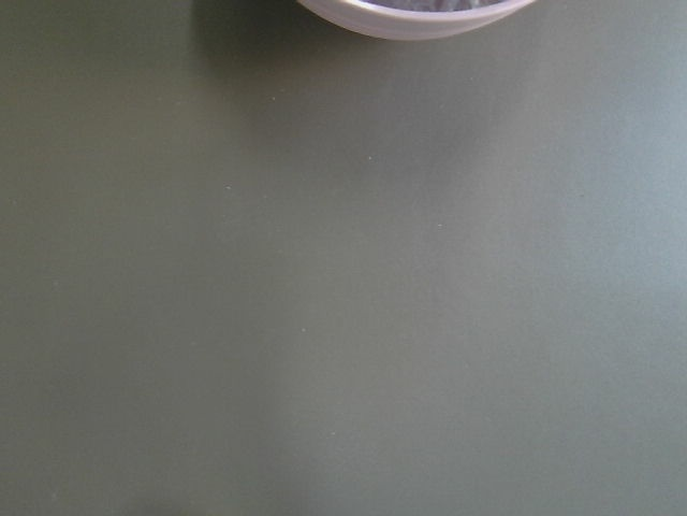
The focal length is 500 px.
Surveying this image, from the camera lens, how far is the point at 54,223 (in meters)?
0.281

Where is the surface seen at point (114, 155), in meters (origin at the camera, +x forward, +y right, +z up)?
(0.281, -0.131, 0.057)

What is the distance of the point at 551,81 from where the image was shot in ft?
0.969

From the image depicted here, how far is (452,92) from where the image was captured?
29.2cm

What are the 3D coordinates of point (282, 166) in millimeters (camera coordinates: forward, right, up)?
(288, -36, 52)

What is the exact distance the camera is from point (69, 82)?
278mm

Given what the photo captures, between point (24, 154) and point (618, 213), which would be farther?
point (618, 213)

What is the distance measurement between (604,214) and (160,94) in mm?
272

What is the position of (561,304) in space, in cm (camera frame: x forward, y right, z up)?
(30.4, 13.3, -3.0)

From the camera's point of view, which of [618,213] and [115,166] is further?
[618,213]

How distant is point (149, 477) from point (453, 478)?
0.598 ft

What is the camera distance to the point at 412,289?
0.297 m

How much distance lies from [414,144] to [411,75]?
0.130 ft

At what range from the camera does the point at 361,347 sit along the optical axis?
0.974ft

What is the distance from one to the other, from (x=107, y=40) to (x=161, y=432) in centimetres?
22.6

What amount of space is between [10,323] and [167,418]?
0.344 feet

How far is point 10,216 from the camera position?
27.9 centimetres

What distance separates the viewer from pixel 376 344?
297 mm

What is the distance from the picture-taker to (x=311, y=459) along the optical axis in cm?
29.8

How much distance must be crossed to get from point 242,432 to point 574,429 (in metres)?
0.204

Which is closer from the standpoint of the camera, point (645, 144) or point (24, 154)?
point (24, 154)
